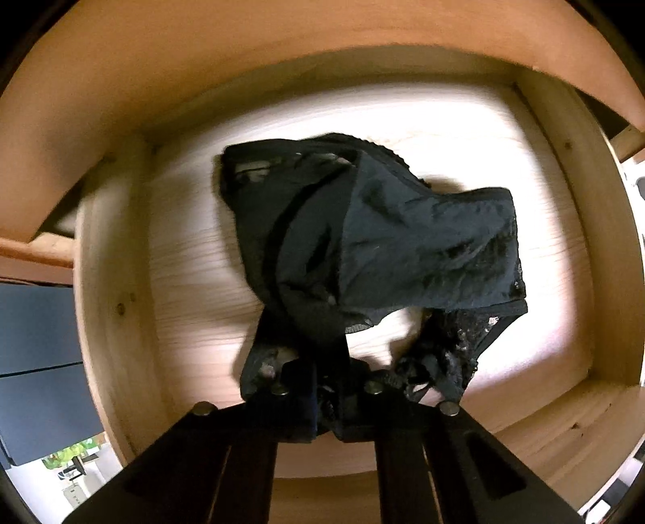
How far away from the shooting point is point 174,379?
0.137m

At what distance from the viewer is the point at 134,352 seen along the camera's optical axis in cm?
11.3

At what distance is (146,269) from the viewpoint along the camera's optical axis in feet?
0.463

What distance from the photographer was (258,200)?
0.394 feet

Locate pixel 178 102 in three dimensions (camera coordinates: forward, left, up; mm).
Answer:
(120, 101, 123)

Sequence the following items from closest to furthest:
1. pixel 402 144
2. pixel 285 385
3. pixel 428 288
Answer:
pixel 285 385, pixel 428 288, pixel 402 144

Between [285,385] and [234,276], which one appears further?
[234,276]

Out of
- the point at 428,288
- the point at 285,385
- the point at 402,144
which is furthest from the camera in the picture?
the point at 402,144

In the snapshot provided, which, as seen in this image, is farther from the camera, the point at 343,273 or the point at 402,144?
the point at 402,144

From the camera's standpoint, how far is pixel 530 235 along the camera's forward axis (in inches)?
4.73

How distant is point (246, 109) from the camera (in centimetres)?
14.5

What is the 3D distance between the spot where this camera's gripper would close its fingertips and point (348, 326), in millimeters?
21

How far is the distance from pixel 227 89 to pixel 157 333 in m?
0.176

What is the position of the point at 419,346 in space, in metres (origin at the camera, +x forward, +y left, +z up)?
(0.120, -0.051, -0.036)

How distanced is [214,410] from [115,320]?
3.76 inches

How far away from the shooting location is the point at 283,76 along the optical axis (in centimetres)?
12.7

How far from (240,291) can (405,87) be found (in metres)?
0.183

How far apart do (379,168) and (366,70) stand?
101 millimetres

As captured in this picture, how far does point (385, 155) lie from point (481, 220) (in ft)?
0.205

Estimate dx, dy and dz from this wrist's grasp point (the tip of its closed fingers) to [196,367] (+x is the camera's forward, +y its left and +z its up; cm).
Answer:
(0.6, 7.9, -2.3)

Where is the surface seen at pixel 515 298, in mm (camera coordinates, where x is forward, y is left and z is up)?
(100, -101, -11)

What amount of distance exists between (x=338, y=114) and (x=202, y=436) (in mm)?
181

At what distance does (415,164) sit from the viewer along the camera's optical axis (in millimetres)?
132

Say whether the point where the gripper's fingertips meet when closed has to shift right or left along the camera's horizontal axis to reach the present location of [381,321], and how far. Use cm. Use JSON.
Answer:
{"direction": "right", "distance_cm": 3.2}

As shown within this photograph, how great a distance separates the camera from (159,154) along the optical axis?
0.152 metres

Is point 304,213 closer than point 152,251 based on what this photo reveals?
Yes

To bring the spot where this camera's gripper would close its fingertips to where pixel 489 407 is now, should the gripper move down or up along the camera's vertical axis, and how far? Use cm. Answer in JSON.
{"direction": "down", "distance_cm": 4.9}
